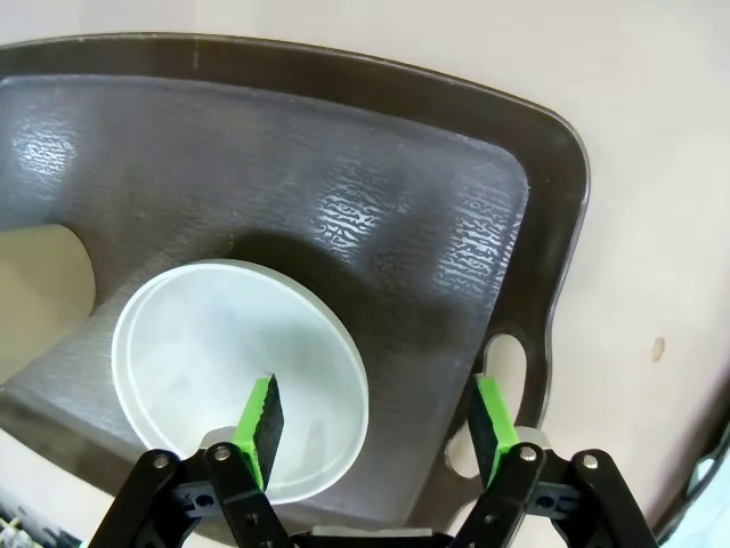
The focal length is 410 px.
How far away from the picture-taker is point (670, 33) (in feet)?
0.502

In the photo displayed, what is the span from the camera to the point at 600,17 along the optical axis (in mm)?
157

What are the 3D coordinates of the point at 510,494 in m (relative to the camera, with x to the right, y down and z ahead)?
(0.032, 0.049, 0.083)

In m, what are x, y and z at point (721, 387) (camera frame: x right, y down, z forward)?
(0.241, 0.072, 0.204)

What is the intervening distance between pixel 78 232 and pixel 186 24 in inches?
5.19

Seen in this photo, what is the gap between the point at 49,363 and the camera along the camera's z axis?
8.91 inches

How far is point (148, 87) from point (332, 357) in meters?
0.166

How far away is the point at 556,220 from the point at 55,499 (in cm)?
46.9

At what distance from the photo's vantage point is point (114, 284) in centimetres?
20.6

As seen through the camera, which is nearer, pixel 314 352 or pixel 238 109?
pixel 314 352

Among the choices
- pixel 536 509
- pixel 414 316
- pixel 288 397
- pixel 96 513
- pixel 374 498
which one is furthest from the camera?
pixel 96 513

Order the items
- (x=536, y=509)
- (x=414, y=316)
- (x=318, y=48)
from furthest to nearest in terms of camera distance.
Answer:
(x=414, y=316) → (x=318, y=48) → (x=536, y=509)

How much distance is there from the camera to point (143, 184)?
7.50 inches

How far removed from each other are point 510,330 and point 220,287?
13.0cm

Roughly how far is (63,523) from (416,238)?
444 millimetres

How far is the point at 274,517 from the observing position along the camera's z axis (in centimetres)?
7.8

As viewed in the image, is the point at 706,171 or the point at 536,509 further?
the point at 706,171

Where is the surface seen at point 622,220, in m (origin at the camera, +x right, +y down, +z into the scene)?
(0.129, -0.032, 0.184)

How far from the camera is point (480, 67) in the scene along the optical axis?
0.170 m

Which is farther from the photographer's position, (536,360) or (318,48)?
(536,360)

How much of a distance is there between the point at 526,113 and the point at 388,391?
5.86 inches

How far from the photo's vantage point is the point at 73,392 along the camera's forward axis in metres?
0.230

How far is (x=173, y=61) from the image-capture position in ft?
0.530
